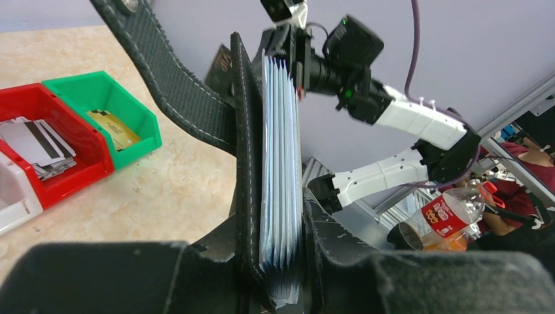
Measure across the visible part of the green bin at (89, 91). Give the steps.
True size ≈ 18.5 cm
Edge pixels: (78, 75), (145, 154)
Size in pixels = √((145 - 78)² + (154 - 75)²) = 104 px
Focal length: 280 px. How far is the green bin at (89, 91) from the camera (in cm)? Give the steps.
Depth = focal length · true size / size in pixels = 280 · 18.5 / 104 = 49.8 cm
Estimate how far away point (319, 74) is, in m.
0.405
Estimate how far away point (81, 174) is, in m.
0.438
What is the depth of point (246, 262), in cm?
8.1
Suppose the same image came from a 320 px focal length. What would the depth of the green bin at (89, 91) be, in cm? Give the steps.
Depth = focal length · true size / size in pixels = 320 · 18.5 / 104 = 56.9 cm
